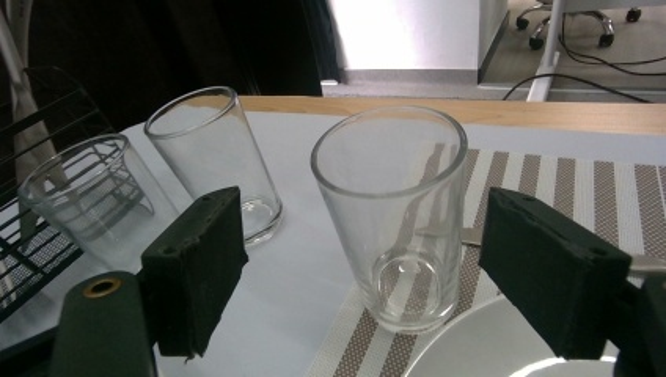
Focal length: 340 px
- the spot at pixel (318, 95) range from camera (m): 1.5
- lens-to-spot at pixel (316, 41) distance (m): 1.8
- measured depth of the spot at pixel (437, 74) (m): 1.7
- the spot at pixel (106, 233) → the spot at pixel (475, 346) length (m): 0.2
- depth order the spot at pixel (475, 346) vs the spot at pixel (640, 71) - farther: spot at pixel (640, 71)
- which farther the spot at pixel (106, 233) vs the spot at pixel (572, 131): spot at pixel (572, 131)
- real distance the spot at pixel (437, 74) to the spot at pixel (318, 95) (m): 0.6
